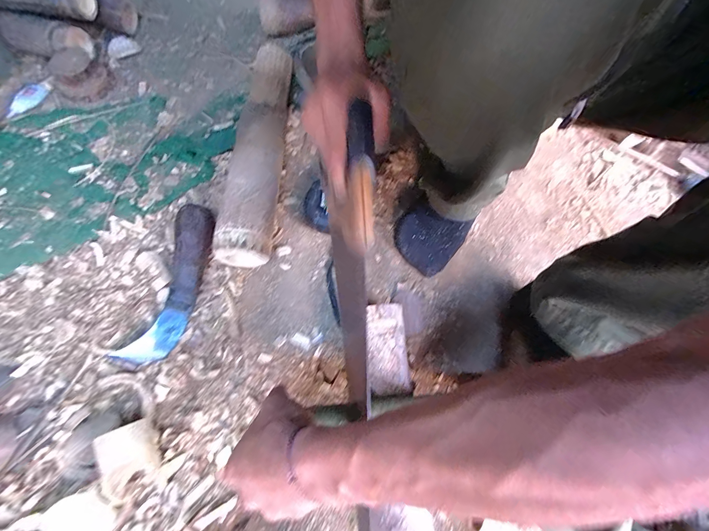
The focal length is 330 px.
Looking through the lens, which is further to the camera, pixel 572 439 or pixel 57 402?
pixel 57 402

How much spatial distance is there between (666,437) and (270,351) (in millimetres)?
384

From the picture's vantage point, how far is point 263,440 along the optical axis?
24.9 centimetres

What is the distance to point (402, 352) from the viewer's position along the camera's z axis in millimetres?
377

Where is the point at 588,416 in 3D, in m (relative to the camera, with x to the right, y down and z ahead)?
(0.092, 0.060, 0.130)

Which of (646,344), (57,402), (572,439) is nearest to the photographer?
(572,439)

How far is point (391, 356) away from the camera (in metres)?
0.374

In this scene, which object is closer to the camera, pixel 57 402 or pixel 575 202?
pixel 57 402

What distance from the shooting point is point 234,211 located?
42.3 centimetres

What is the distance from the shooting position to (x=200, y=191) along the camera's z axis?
0.506 m

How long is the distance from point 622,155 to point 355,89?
1.692 feet

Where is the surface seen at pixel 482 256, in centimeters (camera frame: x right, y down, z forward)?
(18.9, -1.4, 48.7)

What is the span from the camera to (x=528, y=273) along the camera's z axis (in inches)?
18.83

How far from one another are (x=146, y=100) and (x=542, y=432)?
2.379 ft

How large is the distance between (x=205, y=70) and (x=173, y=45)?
10.0 cm

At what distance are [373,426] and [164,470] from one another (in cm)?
32.0

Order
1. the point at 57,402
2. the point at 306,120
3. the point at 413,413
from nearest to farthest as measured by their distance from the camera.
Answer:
the point at 413,413 < the point at 306,120 < the point at 57,402

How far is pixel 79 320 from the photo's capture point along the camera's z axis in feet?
1.423

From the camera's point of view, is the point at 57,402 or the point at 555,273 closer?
the point at 555,273

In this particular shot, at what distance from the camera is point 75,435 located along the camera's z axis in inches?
14.79

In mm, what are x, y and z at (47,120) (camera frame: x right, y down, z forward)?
(-513, -244, 550)

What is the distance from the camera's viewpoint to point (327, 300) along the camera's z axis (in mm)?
453

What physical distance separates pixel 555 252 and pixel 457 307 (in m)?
0.180
